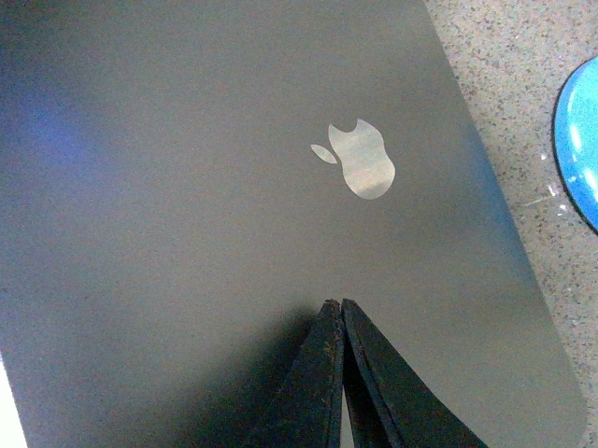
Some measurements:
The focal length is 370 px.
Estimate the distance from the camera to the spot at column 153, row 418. 77mm
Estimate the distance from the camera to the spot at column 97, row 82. 83mm
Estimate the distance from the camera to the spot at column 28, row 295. 69mm
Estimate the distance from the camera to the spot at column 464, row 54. 223mm
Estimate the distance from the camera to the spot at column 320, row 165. 117mm
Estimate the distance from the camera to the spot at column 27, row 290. 69mm
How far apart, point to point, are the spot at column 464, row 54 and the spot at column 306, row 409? 232mm
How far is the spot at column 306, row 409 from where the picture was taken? 62mm
